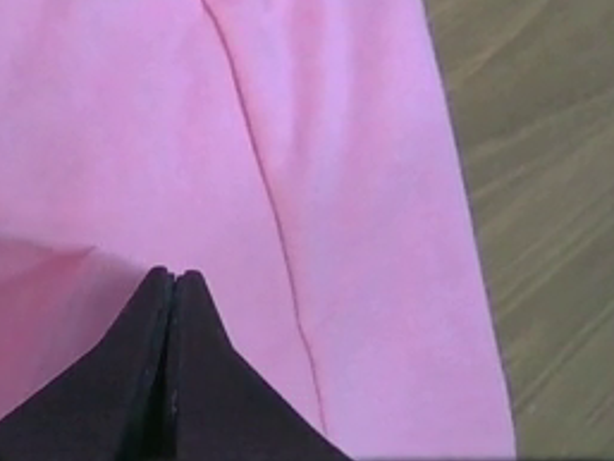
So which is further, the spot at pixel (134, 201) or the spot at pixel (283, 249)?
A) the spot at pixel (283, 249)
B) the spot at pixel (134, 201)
A) the spot at pixel (283, 249)
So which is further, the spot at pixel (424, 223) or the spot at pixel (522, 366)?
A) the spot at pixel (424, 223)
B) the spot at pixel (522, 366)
B) the spot at pixel (522, 366)
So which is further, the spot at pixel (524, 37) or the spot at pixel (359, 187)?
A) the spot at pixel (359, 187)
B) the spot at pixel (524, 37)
B) the spot at pixel (524, 37)
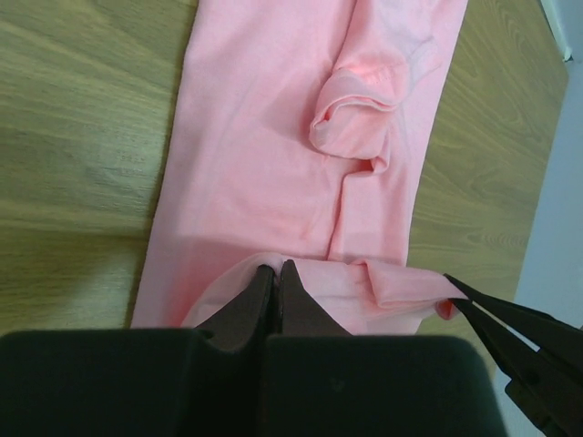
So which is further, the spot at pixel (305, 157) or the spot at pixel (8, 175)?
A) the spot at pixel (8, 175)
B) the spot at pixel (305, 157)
B) the spot at pixel (305, 157)
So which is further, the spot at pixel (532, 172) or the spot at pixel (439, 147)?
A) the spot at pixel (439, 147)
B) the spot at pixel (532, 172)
B) the spot at pixel (532, 172)
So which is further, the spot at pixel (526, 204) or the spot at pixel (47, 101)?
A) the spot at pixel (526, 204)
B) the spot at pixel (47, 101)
A) the spot at pixel (526, 204)
